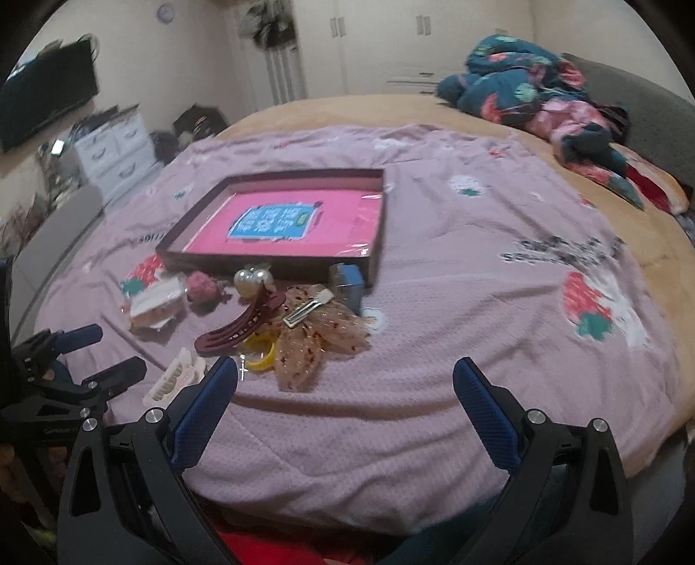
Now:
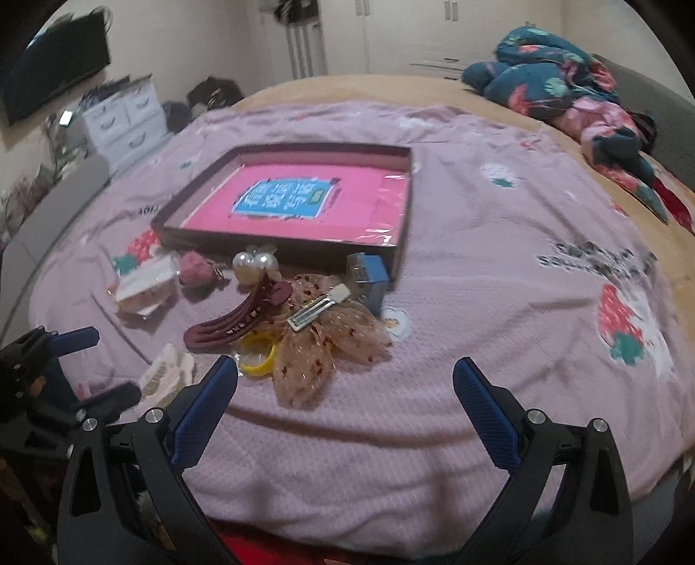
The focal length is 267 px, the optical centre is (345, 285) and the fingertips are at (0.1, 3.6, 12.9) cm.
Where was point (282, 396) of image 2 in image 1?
[282, 381]
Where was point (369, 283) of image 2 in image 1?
[348, 286]
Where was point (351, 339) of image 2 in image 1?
[336, 332]
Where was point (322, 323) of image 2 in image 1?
[311, 320]
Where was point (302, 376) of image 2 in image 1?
[298, 363]
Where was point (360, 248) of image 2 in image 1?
[340, 260]
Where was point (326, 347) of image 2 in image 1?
[316, 339]
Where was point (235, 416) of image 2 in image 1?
[242, 405]
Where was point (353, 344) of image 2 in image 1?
[338, 336]
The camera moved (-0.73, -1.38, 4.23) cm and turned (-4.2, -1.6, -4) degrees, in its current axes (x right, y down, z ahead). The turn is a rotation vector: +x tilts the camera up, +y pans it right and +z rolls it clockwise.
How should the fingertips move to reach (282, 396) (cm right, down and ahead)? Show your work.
In image 1: (282, 381)
Lens distortion: small
With the camera's turn undone = (282, 381) rotated by (4.2, 1.6, 4) degrees = (285, 355)
Shift in y = 355 - 396 = -41 px
Pixels from centre = 355 - 285 = 70 px
Depth = (focal length * move down - pixels from centre * move ahead) / shift = (267 * (-1.38) - 70 * 4.23) / (-41) = (-368.46 - 296.1) / (-41) = -664.56 / (-41) = 16.2 cm
Right of the camera ≈ -4.1 cm
Down from the camera ≈ 7.3 cm
Offset = (right, down, depth) - fingertips = (-4.1, 7.3, 16.2) - (0.1, 3.6, 12.9) = (-4.2, 3.7, 3.3) cm
If I closed now, would that point be between the fingertips? no
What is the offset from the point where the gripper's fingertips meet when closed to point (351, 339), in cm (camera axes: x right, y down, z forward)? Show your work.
In image 1: (336, 332)
Lens distortion: small
With the camera's turn undone = (336, 332) rotated by (4.2, 1.6, 4) degrees = (341, 312)
Shift in y = 312 - 339 = -27 px
Pixels from centre = 312 - 285 = 27 px
Depth = (focal length * move down - pixels from centre * move ahead) / shift = (267 * (-1.38) - 27 * 4.23) / (-27) = (-368.46 - 114.21) / (-27) = -482.67 / (-27) = 17.9 cm
Right of the camera = (x - centre x) * depth / focal length = (351 - 345) * 17.9 / 267 = 0.4 cm
Down from the camera = (y - centre y) * depth / focal length = (339 - 285) * 17.9 / 267 = 3.6 cm
Offset = (right, down, depth) - fingertips = (0.4, 3.6, 17.9) - (0.1, 3.6, 12.9) = (0.3, 0.0, 5.0) cm
If I closed now, would that point be between the fingertips? no
